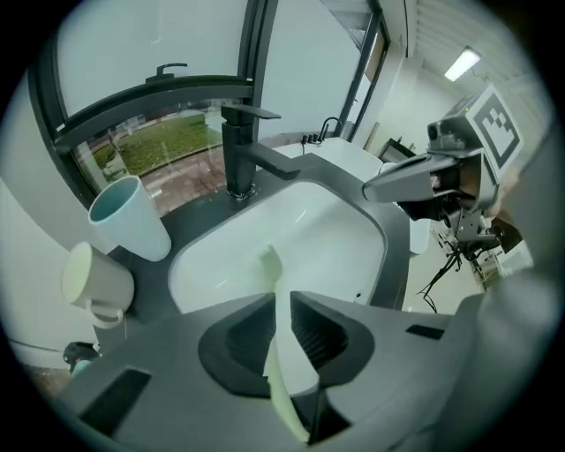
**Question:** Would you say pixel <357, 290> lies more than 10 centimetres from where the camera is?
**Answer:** Yes

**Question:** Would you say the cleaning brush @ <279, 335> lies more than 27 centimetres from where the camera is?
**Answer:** No

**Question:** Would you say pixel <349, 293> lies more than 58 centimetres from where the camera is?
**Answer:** No

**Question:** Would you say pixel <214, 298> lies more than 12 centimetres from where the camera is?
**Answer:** Yes

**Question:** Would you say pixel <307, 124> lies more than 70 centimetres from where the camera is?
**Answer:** Yes

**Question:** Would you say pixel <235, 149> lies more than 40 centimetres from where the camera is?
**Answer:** No

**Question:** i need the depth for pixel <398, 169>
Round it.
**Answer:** 11 centimetres

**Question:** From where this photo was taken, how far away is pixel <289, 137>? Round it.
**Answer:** 124 centimetres

